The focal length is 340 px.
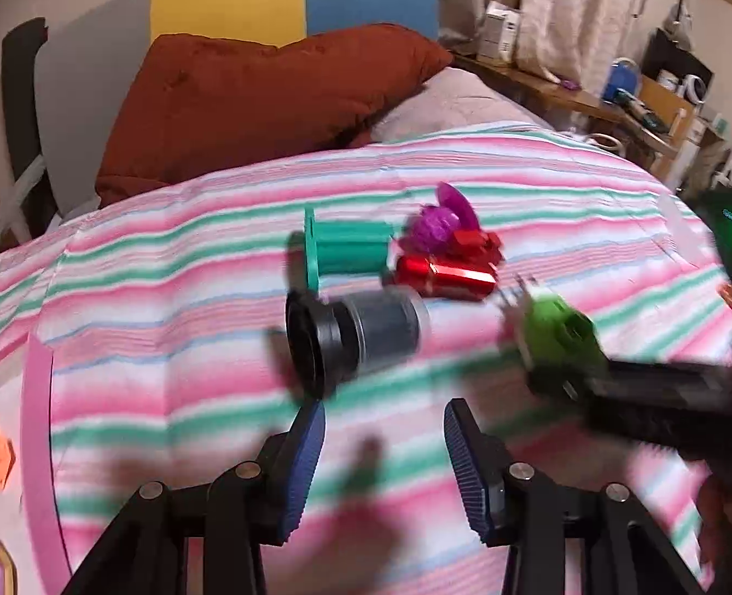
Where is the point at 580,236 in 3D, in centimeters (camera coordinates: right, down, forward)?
(22.7, -6.8, 30.2)

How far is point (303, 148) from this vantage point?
1.377 feet

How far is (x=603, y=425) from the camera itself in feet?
0.320

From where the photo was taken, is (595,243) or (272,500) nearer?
(272,500)

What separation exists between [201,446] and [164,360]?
6.8 cm

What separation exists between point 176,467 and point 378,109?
50.6 centimetres

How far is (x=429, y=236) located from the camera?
24.3cm

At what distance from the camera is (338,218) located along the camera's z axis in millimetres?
281

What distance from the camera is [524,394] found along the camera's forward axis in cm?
18.4

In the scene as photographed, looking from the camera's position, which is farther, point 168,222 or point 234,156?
point 234,156

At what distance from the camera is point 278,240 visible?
10.09 inches

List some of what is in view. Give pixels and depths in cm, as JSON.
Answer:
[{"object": "cluttered side table", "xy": [582, 102], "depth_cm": 79.3}, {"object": "rust-red pillow", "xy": [260, 93], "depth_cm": 36.5}, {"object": "jar", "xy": [353, 336], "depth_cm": 15.1}]

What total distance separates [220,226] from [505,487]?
274 millimetres

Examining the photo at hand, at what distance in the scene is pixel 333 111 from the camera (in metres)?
0.411

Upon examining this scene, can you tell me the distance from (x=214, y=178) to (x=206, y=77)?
172 mm

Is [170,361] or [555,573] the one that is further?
[170,361]

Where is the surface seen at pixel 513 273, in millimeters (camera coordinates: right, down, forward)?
(120, -21, 255)

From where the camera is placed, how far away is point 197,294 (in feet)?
0.709
